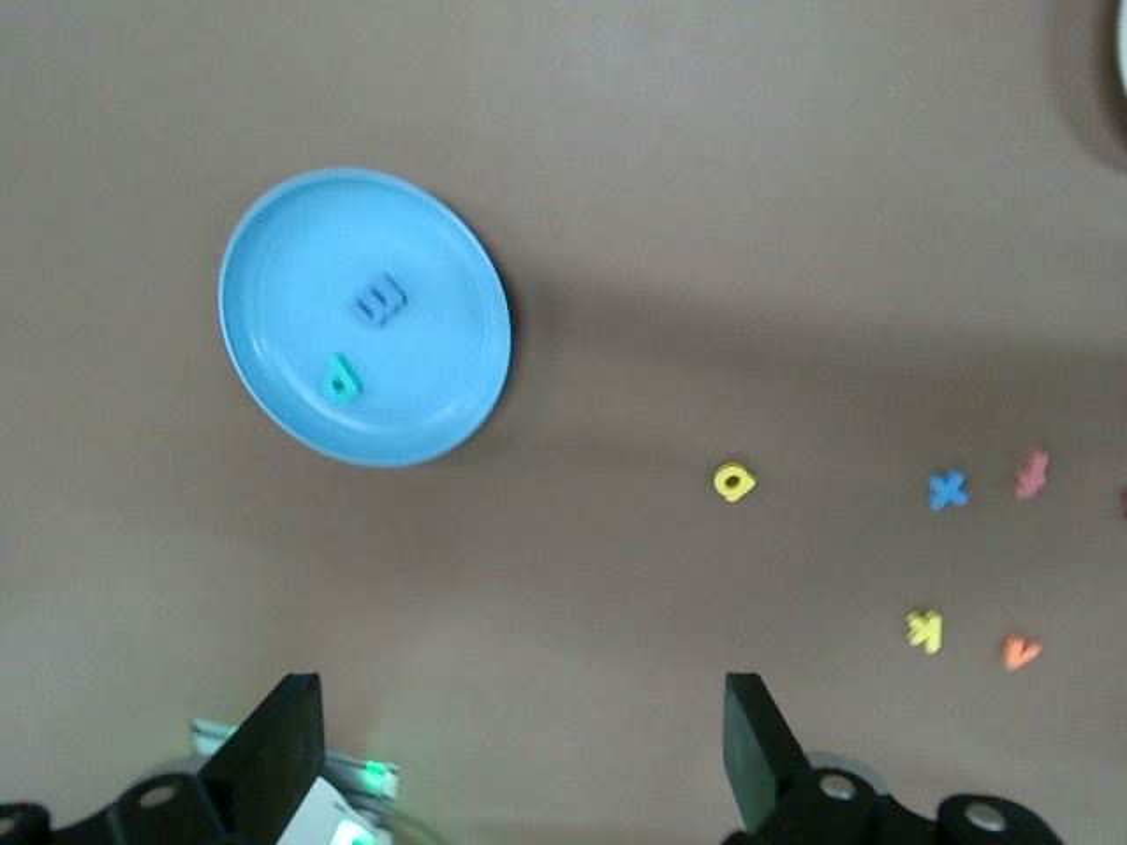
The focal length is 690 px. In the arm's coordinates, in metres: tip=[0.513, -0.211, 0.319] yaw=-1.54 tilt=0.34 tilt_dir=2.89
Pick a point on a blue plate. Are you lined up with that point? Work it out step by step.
Blue plate: pixel (365, 308)
Going straight down, the gripper lands at: (599, 327)
Gap right in the picture ~ -0.159 m
Gap up in the picture ~ 0.014 m
Picture right, in the arm's axes = (cos(yaw), sin(yaw)) = (cos(-1.54), sin(-1.54)) = (0.031, -1.000)
Picture up, in the arm's axes = (-sin(yaw), cos(yaw)) = (1.000, 0.031)
Move = gap right * picture right + gap up * picture up = -0.159 * (0.031, -1.000) + 0.014 * (1.000, 0.031) = (0.009, 0.159) m
Goal = tip + move = (0.513, -0.211) + (0.009, 0.159) = (0.522, -0.052) m
Distance to move = sqrt(0.009**2 + 0.159**2) = 0.159 m
Lined up (within 0.02 m)? 0.159 >= 0.02, so no
